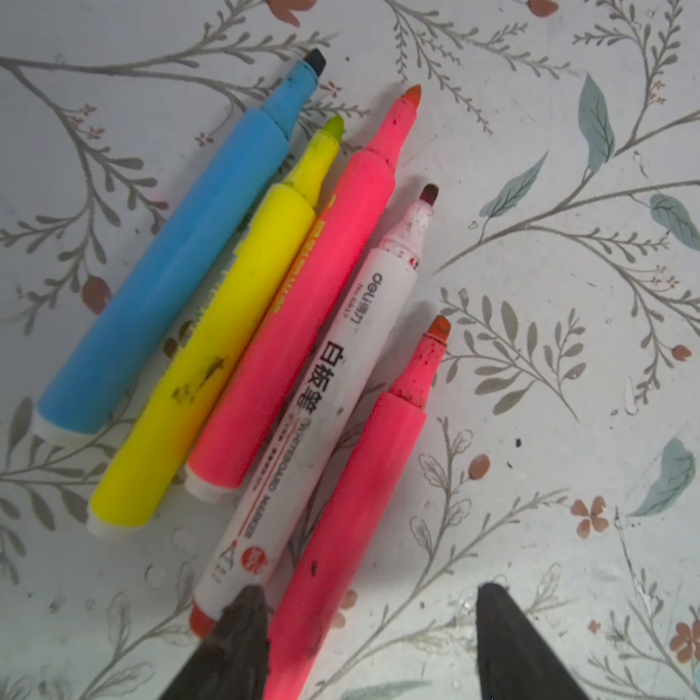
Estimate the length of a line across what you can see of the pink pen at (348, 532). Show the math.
Real span ≈ 1.5 cm
Edges: (321, 519), (370, 542)
Span in the image = √((370 − 321)² + (542 − 519)²) = 54 px
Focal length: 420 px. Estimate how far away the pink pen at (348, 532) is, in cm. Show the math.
Depth = focal length × real span / span in the image = 420 × 1.5 / 54 = 11.7 cm
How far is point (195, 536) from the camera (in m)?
0.123
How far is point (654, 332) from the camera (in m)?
0.137
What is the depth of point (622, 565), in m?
0.134
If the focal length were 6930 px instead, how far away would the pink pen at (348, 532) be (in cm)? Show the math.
Depth = focal length × real span / span in the image = 6930 × 1.5 / 54 = 192.5 cm
